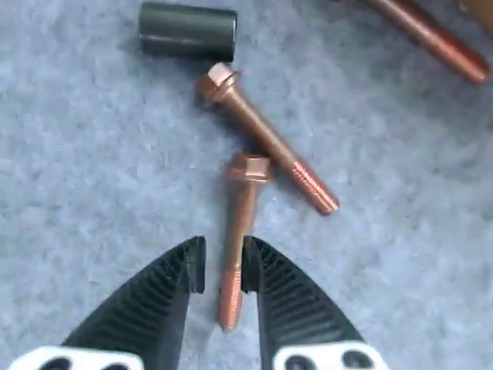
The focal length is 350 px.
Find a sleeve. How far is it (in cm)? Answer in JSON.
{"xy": [188, 29], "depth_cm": 12.1}
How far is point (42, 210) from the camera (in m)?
0.14
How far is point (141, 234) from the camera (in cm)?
14.4
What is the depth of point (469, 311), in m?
0.16
